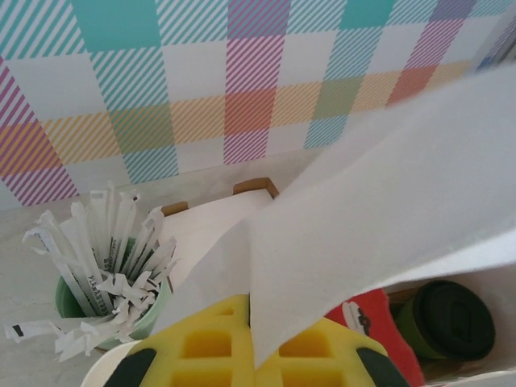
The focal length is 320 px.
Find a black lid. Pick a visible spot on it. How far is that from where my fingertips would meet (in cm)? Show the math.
Where the fingertips would meet: at (256, 314), depth ≈ 9.3 cm
Black lid: at (454, 322), depth ≈ 35.4 cm
Ahead = object depth − fingertip depth = 35.4 − 9.3 = 26.1 cm
Right of the fingertips ≈ 22.6 cm
Down from the fingertips ≈ 10.9 cm
Distance = √(ahead² + right² + down²) = √(26.1² + 22.6² + 10.9²) = 36.2 cm
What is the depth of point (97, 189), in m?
0.557
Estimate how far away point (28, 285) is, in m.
0.454
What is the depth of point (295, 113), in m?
0.585
